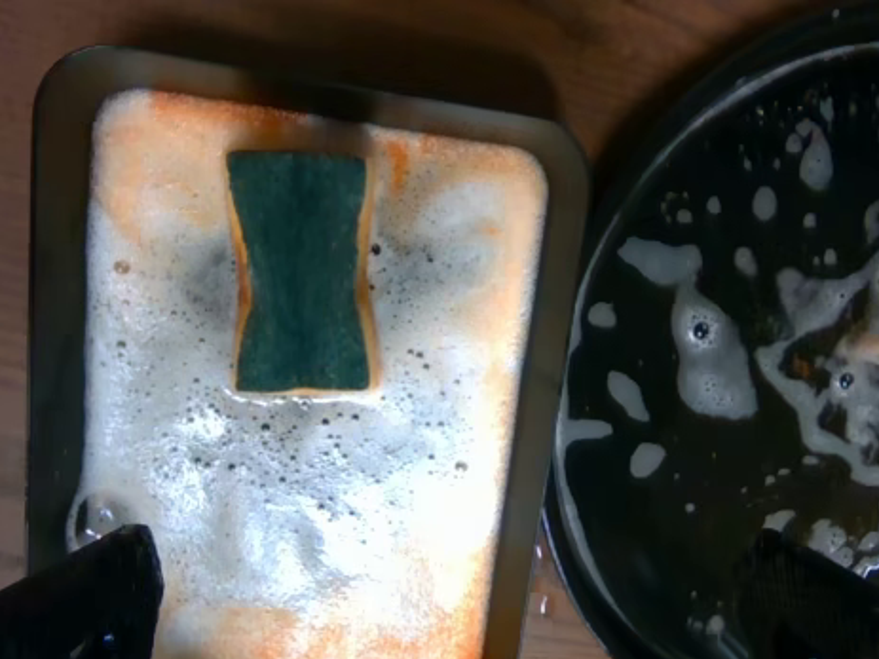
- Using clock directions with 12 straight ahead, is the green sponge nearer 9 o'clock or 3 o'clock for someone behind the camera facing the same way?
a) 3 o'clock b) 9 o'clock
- b) 9 o'clock
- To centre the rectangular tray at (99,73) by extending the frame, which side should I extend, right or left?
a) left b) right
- a) left
